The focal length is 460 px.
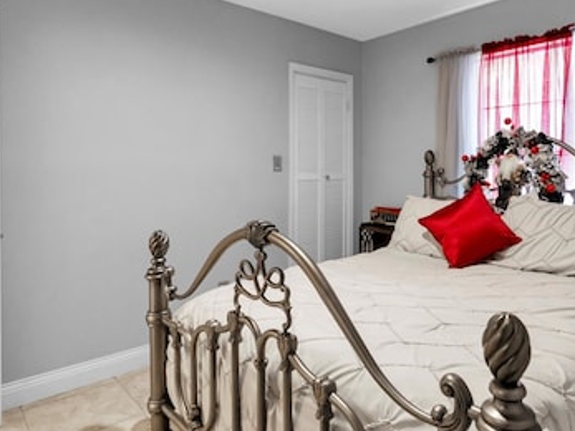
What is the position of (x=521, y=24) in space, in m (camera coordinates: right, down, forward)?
(1.66, -1.36, 2.98)

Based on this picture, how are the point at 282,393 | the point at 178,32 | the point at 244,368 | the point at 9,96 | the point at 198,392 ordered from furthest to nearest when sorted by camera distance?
the point at 178,32 > the point at 9,96 > the point at 198,392 > the point at 244,368 > the point at 282,393

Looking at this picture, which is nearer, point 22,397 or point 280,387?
point 280,387

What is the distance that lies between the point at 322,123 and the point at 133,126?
1633mm

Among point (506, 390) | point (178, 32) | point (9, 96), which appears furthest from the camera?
point (178, 32)

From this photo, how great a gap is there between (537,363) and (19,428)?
97.8 inches

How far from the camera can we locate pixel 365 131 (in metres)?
4.32

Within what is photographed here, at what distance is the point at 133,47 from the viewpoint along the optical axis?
9.97 ft

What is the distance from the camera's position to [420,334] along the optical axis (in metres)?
1.43

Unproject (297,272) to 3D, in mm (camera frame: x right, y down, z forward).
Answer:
(66, 275, 2313)

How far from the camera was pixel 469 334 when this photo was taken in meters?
1.41

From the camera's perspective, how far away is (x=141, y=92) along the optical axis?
3.09 meters

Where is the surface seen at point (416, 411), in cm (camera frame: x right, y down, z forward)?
(27, 39, 93)

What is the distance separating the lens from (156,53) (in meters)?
3.13

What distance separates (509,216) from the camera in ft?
8.58

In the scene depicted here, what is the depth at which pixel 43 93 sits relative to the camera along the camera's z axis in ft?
9.09

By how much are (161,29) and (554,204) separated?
2.73 m

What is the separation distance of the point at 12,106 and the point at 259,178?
1628 millimetres

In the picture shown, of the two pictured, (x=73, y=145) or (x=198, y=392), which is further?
(x=73, y=145)

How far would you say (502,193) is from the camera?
9.76ft

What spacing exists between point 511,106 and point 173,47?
7.85 feet

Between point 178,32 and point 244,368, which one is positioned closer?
point 244,368

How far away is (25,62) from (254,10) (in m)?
1.62
